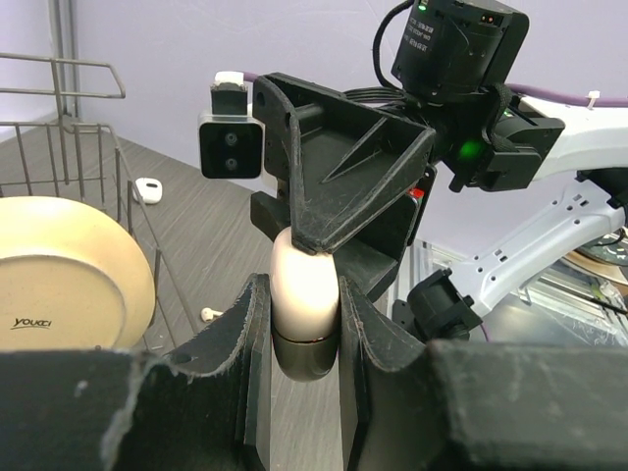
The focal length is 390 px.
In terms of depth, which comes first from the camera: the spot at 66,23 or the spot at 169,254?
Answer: The spot at 169,254.
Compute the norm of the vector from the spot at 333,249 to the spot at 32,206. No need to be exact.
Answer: 0.26 m.
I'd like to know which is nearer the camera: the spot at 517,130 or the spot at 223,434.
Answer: The spot at 223,434.
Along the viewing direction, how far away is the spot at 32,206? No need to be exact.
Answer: 0.27 m.
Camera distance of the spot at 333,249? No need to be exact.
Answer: 0.13 m.
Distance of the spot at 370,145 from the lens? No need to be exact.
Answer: 0.17 m.
